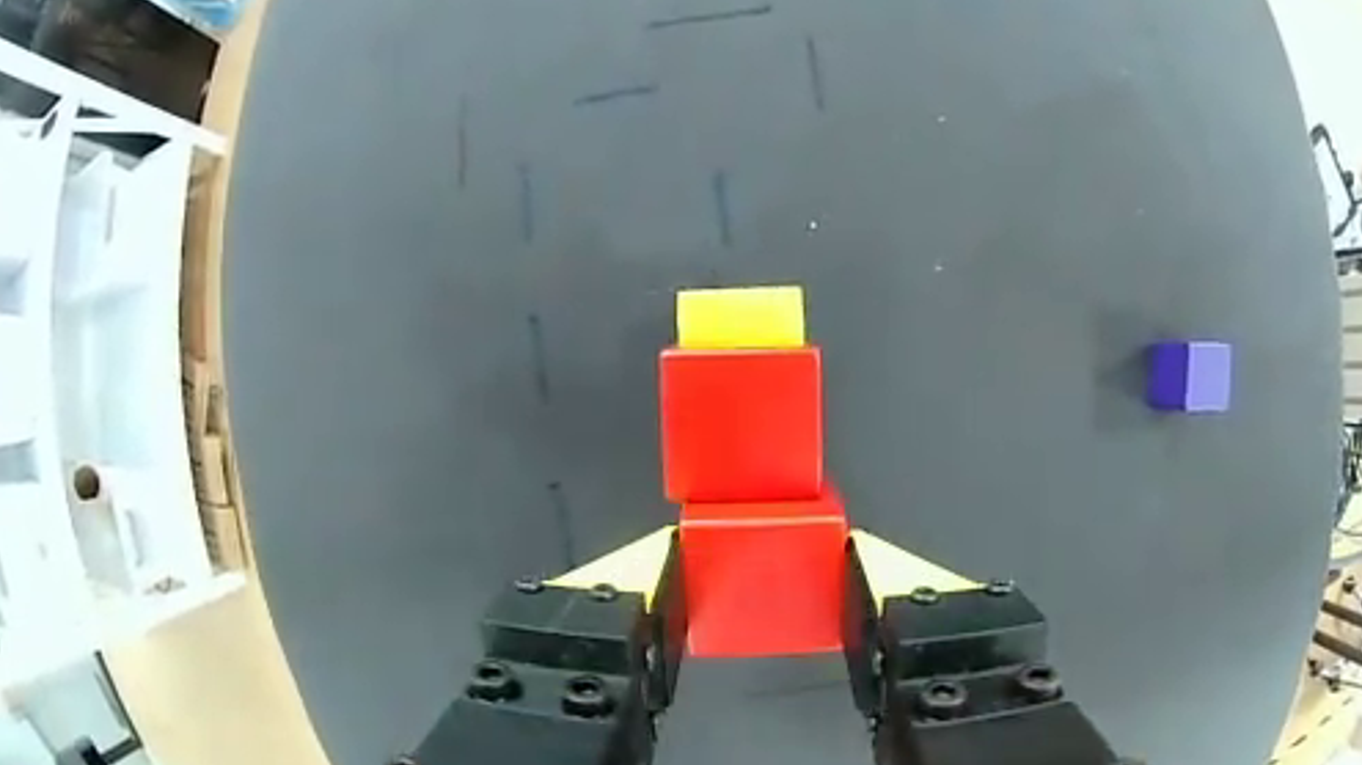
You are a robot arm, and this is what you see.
<question>Teleop here, how wide is the red cube located at (x=738, y=408) so I can set the jaws? A rough figure will do.</question>
<answer>1 inch</answer>
<question>How far off is the purple cube located at (x=1190, y=372) from whoever took this picture?
a) 17 inches b) 8 inches</question>
<answer>b)</answer>
